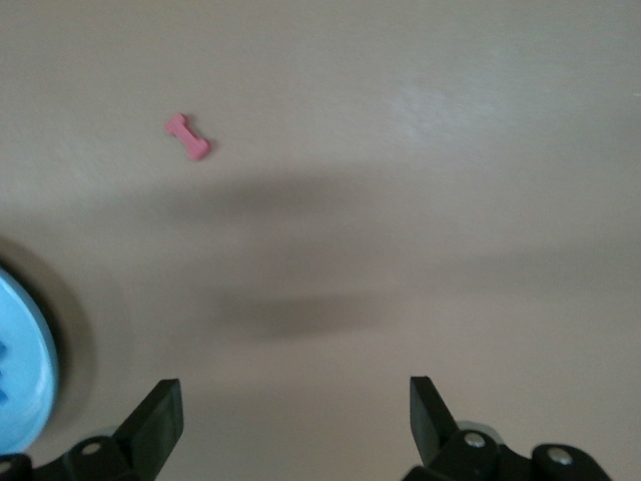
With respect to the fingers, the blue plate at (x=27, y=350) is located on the left.
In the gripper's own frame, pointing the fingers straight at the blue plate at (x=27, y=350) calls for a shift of 0.22 m left and 0.04 m down.
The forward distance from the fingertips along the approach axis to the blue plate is 0.14 m.
